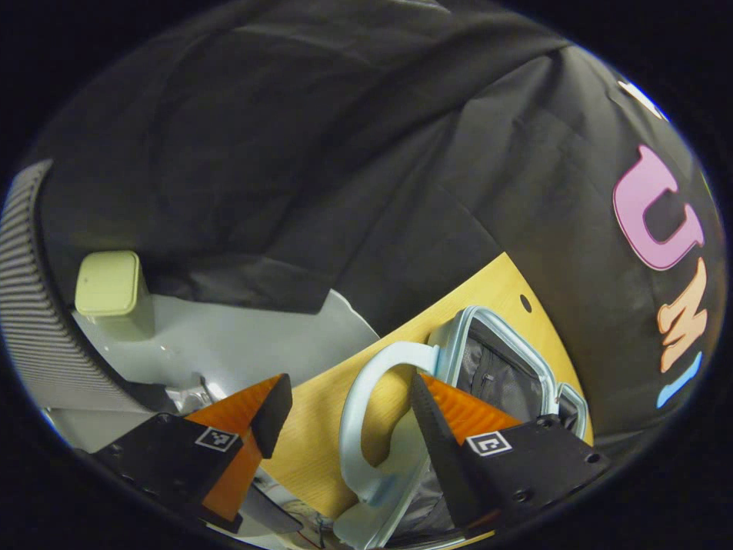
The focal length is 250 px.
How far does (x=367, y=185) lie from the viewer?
65.9 centimetres

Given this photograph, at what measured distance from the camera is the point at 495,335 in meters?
0.233

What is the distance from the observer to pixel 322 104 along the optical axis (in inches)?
13.72

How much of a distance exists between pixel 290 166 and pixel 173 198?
0.908 feet

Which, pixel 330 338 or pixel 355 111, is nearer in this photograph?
pixel 355 111

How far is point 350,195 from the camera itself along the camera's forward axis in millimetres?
669

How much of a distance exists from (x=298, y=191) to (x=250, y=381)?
0.780 metres

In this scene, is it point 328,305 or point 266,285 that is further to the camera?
point 328,305

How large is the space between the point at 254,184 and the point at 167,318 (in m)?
0.716

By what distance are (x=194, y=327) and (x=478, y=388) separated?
0.968 meters

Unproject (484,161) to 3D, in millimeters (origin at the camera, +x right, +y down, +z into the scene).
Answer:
(332, -359, 563)

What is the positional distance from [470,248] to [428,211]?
18.8 centimetres

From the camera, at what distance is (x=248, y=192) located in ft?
1.605

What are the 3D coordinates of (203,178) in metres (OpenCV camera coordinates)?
(-0.331, -0.227, 0.388)

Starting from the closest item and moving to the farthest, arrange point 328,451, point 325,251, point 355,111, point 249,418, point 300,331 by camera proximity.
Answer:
point 249,418 → point 328,451 → point 355,111 → point 325,251 → point 300,331

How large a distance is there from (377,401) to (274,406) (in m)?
0.095

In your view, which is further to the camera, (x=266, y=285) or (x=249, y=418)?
(x=266, y=285)

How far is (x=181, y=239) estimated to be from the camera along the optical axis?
0.510 meters

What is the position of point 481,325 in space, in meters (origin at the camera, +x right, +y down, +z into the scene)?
(0.117, 0.057, 0.227)

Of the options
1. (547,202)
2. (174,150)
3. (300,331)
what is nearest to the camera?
(174,150)

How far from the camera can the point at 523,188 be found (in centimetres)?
53.2

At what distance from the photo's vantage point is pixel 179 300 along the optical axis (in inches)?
30.59

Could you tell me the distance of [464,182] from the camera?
62.9 centimetres
